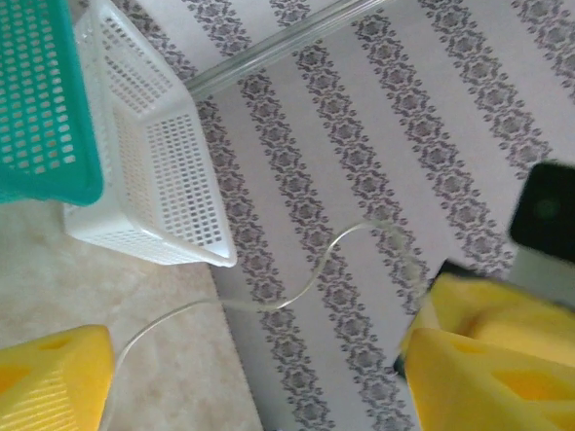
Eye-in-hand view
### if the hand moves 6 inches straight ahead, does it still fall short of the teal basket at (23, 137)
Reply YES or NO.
YES.

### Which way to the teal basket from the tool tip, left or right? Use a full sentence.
The lateral correction needed for the teal basket is to the left.

